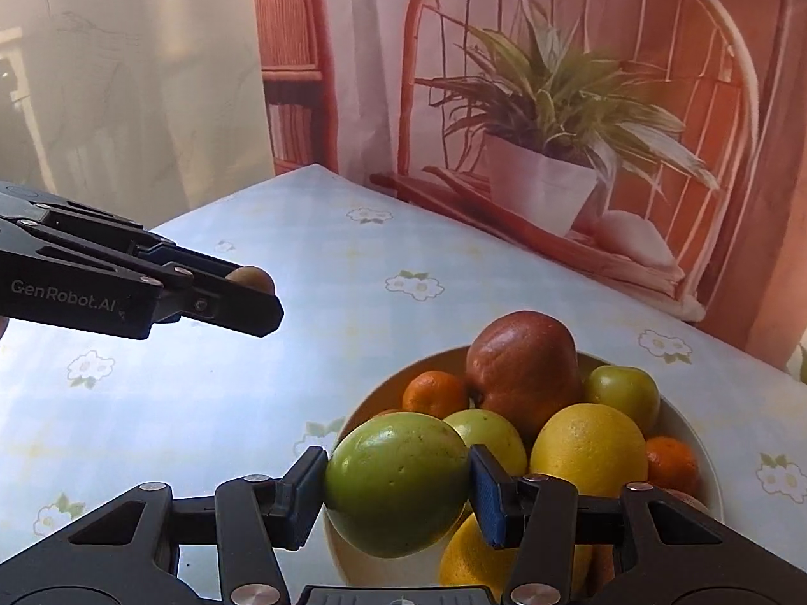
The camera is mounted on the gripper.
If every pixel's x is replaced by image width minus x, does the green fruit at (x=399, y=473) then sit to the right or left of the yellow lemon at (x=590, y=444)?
Right.
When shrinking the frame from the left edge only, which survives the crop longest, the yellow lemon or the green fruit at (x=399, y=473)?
The yellow lemon.
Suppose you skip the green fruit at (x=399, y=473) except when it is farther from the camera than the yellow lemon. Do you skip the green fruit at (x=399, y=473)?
Yes.
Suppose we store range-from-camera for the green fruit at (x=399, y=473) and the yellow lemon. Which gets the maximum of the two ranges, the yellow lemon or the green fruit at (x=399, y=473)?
The yellow lemon.
